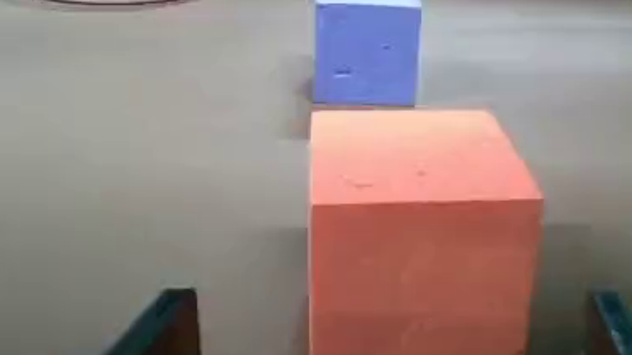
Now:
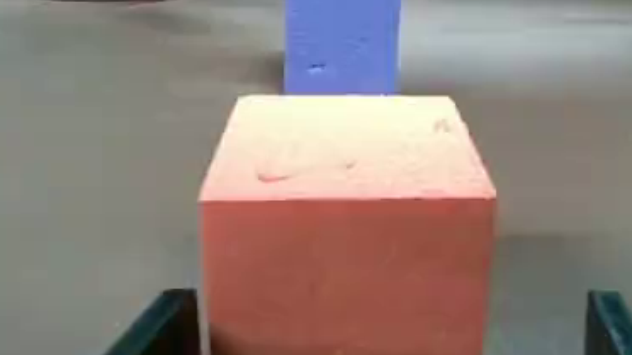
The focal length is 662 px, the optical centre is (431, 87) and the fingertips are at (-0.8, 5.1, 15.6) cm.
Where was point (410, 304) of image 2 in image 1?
[471, 286]
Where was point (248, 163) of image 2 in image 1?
[340, 173]
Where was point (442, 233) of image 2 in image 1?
[501, 228]
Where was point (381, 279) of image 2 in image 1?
[450, 266]
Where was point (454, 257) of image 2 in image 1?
[508, 247]
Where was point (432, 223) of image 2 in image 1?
[492, 220]
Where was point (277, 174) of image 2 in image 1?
[365, 181]
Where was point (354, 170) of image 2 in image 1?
[426, 177]
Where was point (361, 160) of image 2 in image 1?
[429, 168]
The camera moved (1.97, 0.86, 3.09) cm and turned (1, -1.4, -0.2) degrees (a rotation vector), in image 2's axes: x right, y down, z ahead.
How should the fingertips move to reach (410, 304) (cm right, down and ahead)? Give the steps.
In image 1: (471, 286)
Lens distortion: small
Corrected for the turn = (471, 286) rotated by (-1, 1.4, 0.2) degrees = (487, 299)
Parallax in x = 487 - 410 = 77 px
Pixels from centre = 487 - 431 = 56 px
Depth = (focal length * move right - pixels from centre * move ahead) / parallax = (662 * 1.97 - 56 * 3.09) / 77 = (1304.14 - 173.04) / 77 = 1131.1 / 77 = 14.7 cm
Right of the camera = (x - centre x) * depth / focal length = (410 - 431) * 14.7 / 662 = -0.5 cm
Down from the camera = (y - centre y) * depth / focal length = (304 - 87) * 14.7 / 662 = 4.8 cm
Offset = (right, down, depth) - fingertips = (-0.5, 4.8, 14.7) - (-0.8, 5.1, 15.6) = (0.3, -0.3, -0.9) cm
Between the fingers? yes
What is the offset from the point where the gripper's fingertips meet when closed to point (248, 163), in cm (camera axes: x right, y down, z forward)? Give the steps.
In image 1: (340, 173)
Lens distortion: small
Corrected for the turn = (340, 173) rotated by (-1, 1.4, 0.2) degrees = (356, 184)
Parallax in x = 356 - 248 = 108 px
Pixels from centre = 356 - 431 = -75 px
Depth = (focal length * move right - pixels from centre * move ahead) / parallax = (662 * 1.97 - (-75) * 3.09) / 108 = (1304.14 - (-231.75)) / 108 = 1535.89 / 108 = 14.2 cm
Right of the camera = (x - centre x) * depth / focal length = (248 - 431) * 14.2 / 662 = -3.9 cm
Down from the camera = (y - centre y) * depth / focal length = (163 - 87) * 14.2 / 662 = 1.6 cm
Offset = (right, down, depth) - fingertips = (-3.9, 1.6, 14.2) - (-0.8, 5.1, 15.6) = (-3.1, -3.5, -1.4) cm
Between the fingers? no
